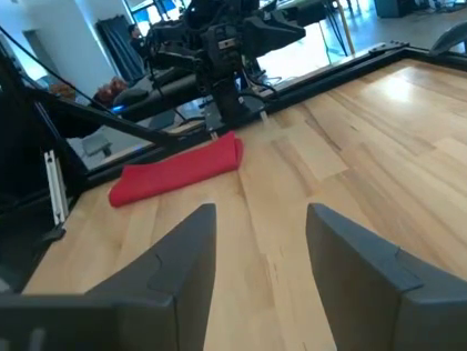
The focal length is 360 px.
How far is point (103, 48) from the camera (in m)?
5.15
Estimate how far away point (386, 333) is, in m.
0.06
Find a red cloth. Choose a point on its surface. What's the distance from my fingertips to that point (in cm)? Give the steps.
Where the fingertips would meet: at (267, 214), depth ≈ 10.9 cm
Red cloth: at (150, 179), depth ≈ 63.7 cm
Ahead = object depth − fingertip depth = 63.7 − 10.9 = 52.8 cm
Right of the fingertips ≈ -15.6 cm
Down from the fingertips ≈ 2.8 cm
Total distance = √(ahead² + right² + down²) = √(52.8² + (-15.6)² + 2.8²) = 55.1 cm
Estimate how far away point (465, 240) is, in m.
0.29
